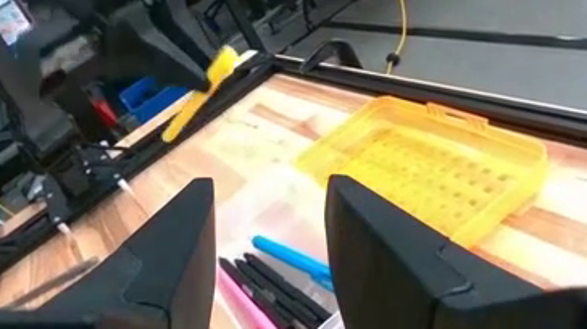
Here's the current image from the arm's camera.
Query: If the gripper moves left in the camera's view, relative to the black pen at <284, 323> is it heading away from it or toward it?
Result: away from it
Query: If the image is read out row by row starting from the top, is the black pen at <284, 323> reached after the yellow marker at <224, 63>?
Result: yes
